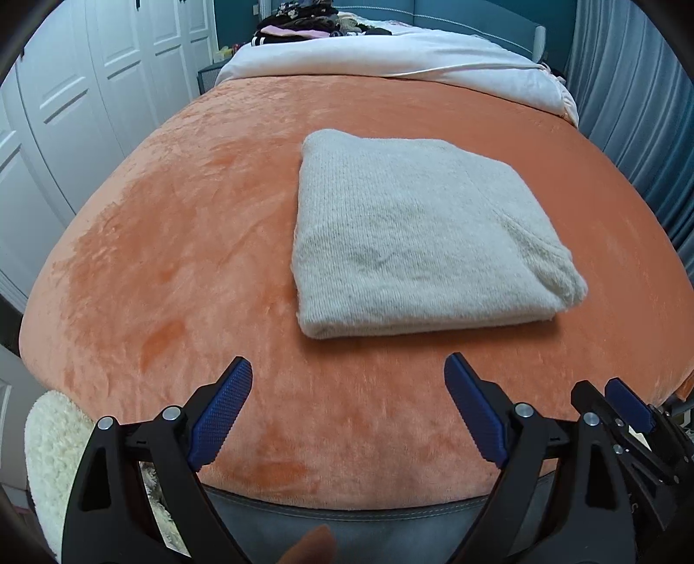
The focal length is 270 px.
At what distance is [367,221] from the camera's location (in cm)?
19.7

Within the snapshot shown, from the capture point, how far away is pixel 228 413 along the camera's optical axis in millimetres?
86

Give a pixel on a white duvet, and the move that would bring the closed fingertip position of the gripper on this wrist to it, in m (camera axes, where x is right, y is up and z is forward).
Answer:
(391, 55), offset (0.135, 0.754, 0.477)

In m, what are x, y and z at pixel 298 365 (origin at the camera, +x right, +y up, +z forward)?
(-0.034, -0.057, 0.178)

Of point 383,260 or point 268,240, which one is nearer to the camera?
point 383,260

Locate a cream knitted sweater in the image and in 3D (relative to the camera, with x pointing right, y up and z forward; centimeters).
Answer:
[416, 234], at (5.1, 3.7, 19.3)

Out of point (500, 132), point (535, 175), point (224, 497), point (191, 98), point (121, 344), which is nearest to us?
point (224, 497)

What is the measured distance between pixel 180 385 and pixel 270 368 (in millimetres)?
72

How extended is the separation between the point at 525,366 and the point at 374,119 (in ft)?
1.553

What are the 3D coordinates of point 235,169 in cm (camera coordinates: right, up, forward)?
(-15.2, 15.4, 31.5)

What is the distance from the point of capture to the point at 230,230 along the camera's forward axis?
0.245 metres

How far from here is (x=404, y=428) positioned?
0.155 m

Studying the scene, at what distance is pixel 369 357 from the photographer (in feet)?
0.607

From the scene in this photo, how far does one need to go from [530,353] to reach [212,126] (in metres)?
0.623

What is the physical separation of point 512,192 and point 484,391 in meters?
0.238

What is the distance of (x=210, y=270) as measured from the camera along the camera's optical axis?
0.710ft

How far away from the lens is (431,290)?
0.178m

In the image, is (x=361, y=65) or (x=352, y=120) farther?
(x=361, y=65)

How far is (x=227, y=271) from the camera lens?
0.217 metres

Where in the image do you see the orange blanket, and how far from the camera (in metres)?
(173, 243), 0.240 metres
